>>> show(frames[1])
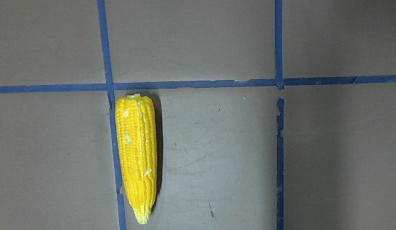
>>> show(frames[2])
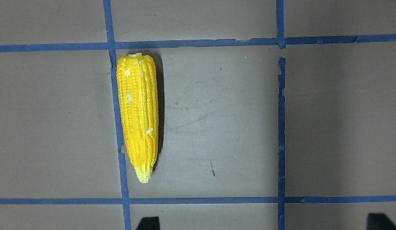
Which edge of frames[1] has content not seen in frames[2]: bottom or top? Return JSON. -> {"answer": "top"}
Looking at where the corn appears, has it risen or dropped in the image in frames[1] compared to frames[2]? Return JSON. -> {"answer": "dropped"}
